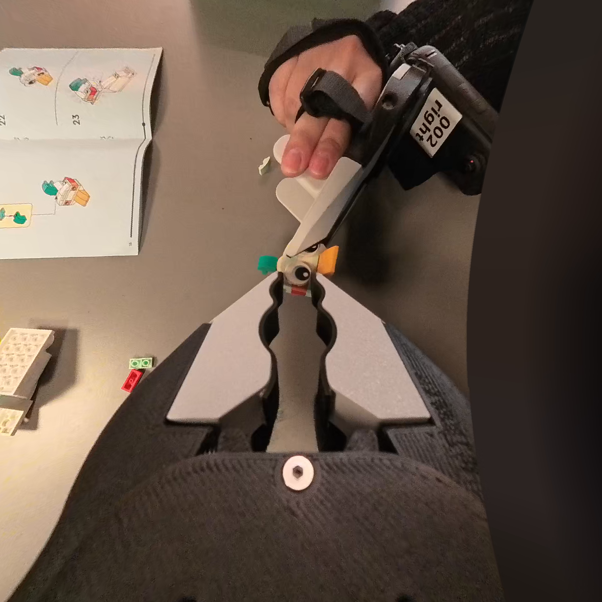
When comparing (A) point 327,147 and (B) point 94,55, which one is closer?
(A) point 327,147

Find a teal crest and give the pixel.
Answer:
[267,263]

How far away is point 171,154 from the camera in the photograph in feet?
0.827

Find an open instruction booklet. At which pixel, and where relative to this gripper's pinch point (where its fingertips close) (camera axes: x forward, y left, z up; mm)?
[75,146], offset (94, 220, 135)

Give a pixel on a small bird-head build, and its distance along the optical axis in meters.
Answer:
(293, 260), 0.155 meters

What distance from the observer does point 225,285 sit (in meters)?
0.221

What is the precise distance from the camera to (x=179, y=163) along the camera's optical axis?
0.819ft

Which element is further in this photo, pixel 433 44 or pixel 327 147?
pixel 433 44

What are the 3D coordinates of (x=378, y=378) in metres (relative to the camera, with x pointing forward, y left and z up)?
(0.075, -0.023, -0.023)

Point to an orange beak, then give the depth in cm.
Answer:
[327,262], 14.6 cm

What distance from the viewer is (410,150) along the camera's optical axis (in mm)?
224

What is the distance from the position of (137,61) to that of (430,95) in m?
0.305

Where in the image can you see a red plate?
(132, 380)

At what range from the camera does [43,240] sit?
22.5 cm

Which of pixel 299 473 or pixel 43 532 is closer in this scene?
pixel 299 473

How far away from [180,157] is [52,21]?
246 mm

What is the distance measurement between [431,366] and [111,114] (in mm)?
353

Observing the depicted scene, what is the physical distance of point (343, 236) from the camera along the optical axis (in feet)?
0.773

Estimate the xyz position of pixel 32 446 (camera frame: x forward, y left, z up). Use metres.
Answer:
(0.187, 0.199, -0.108)

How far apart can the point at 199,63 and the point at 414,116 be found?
248 millimetres

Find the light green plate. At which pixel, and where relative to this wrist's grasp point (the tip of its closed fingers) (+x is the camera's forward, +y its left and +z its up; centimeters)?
(141, 362), offset (4.8, 12.7, -6.4)

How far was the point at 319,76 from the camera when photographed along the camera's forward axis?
0.139 meters

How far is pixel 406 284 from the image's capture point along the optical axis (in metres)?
0.226
